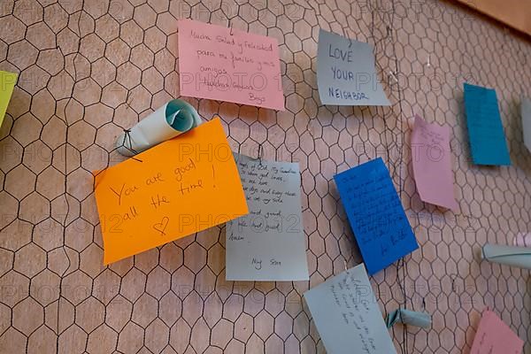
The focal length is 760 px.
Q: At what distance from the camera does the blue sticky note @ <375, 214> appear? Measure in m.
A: 0.984 m
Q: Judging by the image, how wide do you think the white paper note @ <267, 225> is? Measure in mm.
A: 89 mm
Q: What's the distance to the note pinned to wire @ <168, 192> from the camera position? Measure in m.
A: 0.792 m
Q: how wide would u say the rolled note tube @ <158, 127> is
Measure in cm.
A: 3.2 cm
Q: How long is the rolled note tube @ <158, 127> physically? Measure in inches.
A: 3.7 in
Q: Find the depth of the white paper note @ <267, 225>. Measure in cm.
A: 89.6 cm
